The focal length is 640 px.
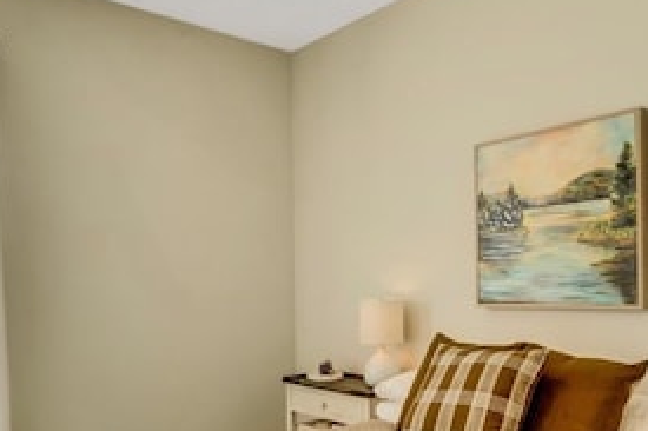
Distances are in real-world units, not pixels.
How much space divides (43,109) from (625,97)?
8.34ft

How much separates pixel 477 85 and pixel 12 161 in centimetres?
215

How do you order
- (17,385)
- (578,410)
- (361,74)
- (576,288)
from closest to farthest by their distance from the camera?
(578,410), (576,288), (17,385), (361,74)

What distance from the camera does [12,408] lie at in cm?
290

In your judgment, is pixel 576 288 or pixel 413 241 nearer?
pixel 576 288

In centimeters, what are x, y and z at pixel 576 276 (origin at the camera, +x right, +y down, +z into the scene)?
(98, 24, 247)

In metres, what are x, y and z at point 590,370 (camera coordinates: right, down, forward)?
(0.86, 0.50, 2.02)

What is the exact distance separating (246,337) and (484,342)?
4.91 feet

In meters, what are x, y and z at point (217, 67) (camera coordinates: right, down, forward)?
(-0.60, -0.82, 3.78)

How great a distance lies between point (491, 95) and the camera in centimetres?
291

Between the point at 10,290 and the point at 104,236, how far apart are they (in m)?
0.51

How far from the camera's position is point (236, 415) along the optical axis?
364 cm

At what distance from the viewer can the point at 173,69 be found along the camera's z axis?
3593 mm

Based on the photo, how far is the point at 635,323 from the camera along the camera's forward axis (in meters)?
2.32

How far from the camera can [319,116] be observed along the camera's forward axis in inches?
153

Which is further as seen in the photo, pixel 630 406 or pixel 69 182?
pixel 69 182

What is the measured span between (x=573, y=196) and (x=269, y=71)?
2.15 m

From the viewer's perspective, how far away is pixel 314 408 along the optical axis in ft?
10.7

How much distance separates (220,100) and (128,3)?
0.68 m

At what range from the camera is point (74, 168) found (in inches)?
126

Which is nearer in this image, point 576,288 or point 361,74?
point 576,288

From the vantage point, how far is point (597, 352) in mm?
2422

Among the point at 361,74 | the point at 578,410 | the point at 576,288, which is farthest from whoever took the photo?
the point at 361,74
